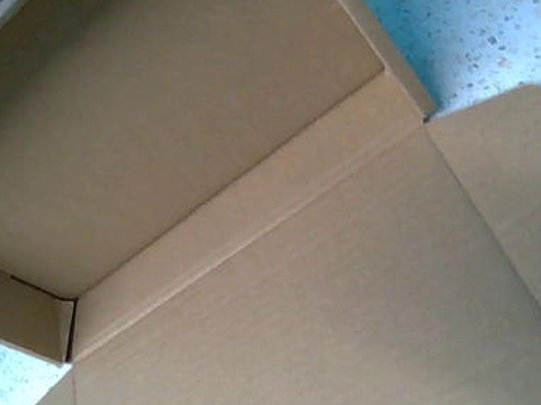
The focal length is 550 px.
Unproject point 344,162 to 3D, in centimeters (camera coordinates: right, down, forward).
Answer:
(3.9, -2.1, 30.0)

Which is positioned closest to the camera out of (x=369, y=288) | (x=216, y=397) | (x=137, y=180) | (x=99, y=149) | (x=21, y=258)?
(x=369, y=288)

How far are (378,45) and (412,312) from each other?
120 mm

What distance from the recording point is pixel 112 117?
11.55 inches

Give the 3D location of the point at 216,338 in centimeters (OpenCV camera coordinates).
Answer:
(-3.0, 7.5, 29.8)

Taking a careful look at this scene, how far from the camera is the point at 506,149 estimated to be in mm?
249

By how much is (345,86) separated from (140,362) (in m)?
0.200

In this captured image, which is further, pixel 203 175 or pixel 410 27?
pixel 203 175

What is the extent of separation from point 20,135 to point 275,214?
143mm

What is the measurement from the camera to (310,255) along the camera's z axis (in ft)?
0.936

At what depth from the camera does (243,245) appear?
316 millimetres

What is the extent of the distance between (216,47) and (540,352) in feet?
0.648

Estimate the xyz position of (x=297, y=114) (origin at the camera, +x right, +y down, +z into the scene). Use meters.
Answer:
(0.015, -0.049, 0.318)

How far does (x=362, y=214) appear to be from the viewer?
278 millimetres

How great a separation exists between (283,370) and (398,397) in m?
0.060

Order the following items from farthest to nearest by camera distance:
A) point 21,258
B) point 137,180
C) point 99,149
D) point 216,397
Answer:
point 21,258 > point 137,180 > point 99,149 > point 216,397

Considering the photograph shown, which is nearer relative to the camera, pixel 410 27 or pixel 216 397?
pixel 216 397

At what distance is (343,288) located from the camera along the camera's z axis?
26.6 cm

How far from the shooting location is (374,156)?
29.0cm

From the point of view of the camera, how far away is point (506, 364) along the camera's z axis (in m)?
0.209

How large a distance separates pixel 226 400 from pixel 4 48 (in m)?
0.200

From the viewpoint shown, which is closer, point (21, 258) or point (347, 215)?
point (347, 215)

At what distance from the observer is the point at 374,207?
27.6 cm
